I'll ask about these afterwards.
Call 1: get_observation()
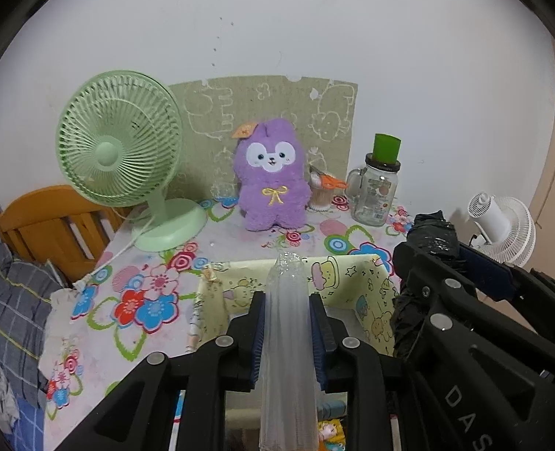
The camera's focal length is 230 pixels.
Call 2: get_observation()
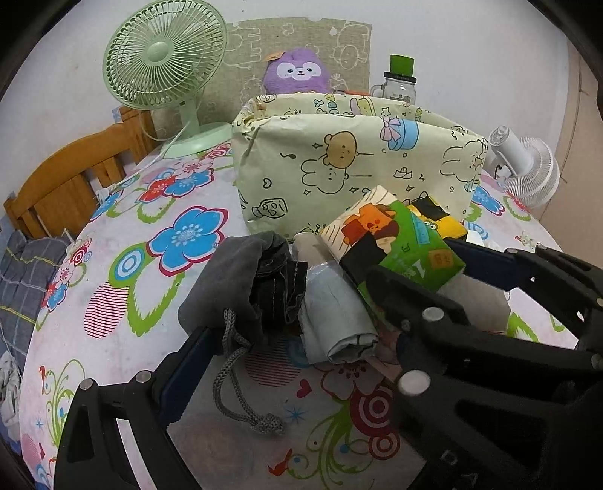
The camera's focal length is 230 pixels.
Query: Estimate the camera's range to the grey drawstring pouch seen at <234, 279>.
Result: Approximately 10.7 centimeters
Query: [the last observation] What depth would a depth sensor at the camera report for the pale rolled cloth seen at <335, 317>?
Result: Approximately 11.3 centimeters
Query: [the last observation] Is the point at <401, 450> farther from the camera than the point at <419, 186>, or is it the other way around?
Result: The point at <419, 186>
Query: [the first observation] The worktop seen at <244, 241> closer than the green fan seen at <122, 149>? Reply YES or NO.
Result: NO
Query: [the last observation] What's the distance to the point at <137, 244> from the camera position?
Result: Approximately 19.5 centimeters
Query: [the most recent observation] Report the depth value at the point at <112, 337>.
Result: Approximately 12.5 centimeters
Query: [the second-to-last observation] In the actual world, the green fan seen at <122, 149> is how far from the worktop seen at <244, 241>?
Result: Approximately 26.5 centimeters
